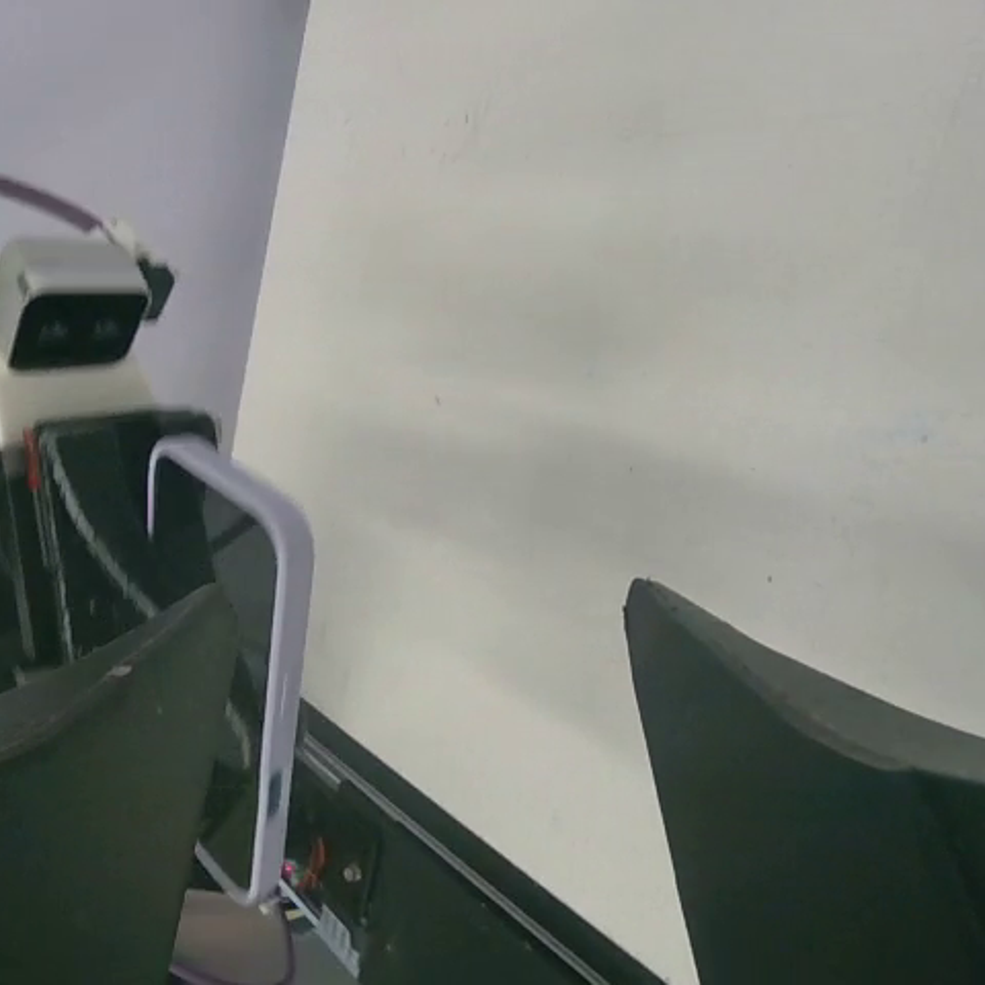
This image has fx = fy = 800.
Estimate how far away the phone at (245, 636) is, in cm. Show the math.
Physical size ≈ 14.1 cm
Edge pixels: (218, 452), (280, 875)
Apparent size = √((280 − 218)² + (875 − 452)²) = 428 px
Distance = focal length × physical size / apparent size = 800 × 14.1 / 428 = 26.4 cm
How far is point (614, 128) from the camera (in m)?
0.474
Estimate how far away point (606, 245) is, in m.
0.473
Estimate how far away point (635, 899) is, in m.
0.432
